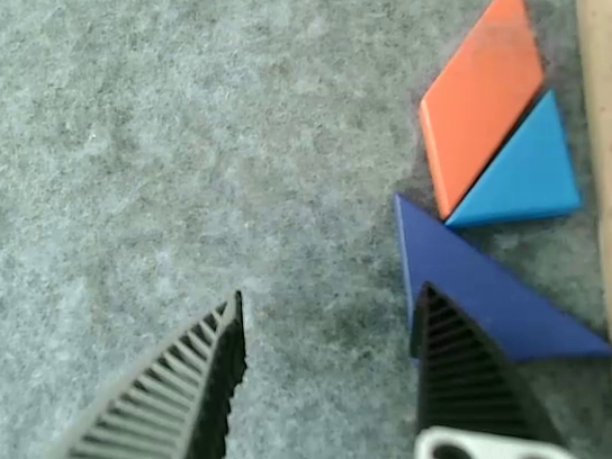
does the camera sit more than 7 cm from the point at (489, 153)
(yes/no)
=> yes
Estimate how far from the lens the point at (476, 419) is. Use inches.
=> about 3.4 in
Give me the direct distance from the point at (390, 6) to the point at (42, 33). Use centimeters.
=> about 13.6 cm
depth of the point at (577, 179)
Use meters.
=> about 0.143 m
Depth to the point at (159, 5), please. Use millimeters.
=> about 188 mm
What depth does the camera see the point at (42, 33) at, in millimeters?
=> about 199 mm
